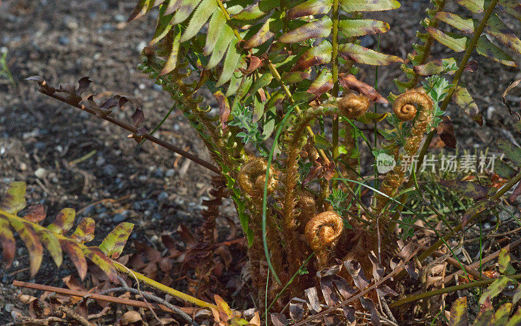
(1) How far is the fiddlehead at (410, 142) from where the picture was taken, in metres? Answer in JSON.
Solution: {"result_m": 0.530}
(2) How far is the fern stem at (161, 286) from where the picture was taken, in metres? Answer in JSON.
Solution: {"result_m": 0.552}
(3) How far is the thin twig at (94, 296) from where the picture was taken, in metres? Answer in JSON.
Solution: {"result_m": 0.579}
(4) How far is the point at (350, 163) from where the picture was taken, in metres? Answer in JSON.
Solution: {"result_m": 0.625}
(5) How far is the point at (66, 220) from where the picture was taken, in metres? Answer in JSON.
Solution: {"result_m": 0.504}
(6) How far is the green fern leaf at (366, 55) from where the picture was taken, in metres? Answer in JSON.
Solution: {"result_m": 0.528}
